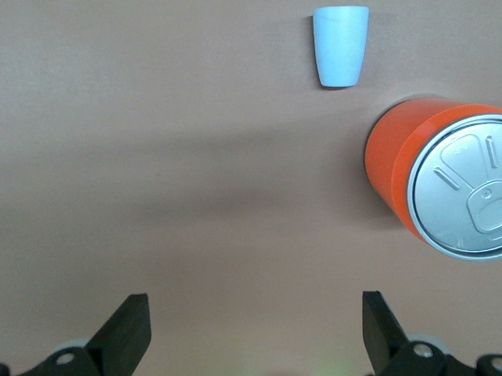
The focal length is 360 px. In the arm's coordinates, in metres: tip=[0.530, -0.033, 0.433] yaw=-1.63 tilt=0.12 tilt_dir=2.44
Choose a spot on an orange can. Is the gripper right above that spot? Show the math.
Orange can: at (467, 174)
Where the gripper would land: (290, 145)
Error right in the picture ≈ 0.197 m
Error up in the picture ≈ 0.002 m
Picture right, in the arm's axes = (cos(yaw), sin(yaw)) = (cos(-1.63), sin(-1.63)) = (-0.059, -0.998)
Picture up, in the arm's axes = (-sin(yaw), cos(yaw)) = (0.998, -0.059)
Move = error right × picture right + error up × picture up = 0.197 × (-0.059, -0.998) + 0.002 × (0.998, -0.059) = (-0.010, -0.197) m
Goal = tip + move = (0.530, -0.033) + (-0.010, -0.197) = (0.520, -0.230) m
Distance to move = √((-0.010)² + (-0.197)²) = 0.197 m
Lined up (within 0.02 m)? 0.197 ≥ 0.02, so no
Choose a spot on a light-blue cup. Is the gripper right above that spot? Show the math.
Light-blue cup: at (339, 24)
Where the gripper would land: (290, 145)
Error right in the picture ≈ 0.069 m
Error up in the picture ≈ 0.175 m
Picture right, in the arm's axes = (cos(yaw), sin(yaw)) = (cos(-1.63), sin(-1.63)) = (-0.059, -0.998)
Picture up, in the arm's axes = (-sin(yaw), cos(yaw)) = (0.998, -0.059)
Move = error right × picture right + error up × picture up = 0.069 × (-0.059, -0.998) + 0.175 × (0.998, -0.059) = (0.171, -0.079) m
Goal = tip + move = (0.530, -0.033) + (0.171, -0.079) = (0.701, -0.112) m
Distance to move = √(0.171² + (-0.079)²) = 0.188 m
Lined up (within 0.02 m)? 0.188 ≥ 0.02, so no
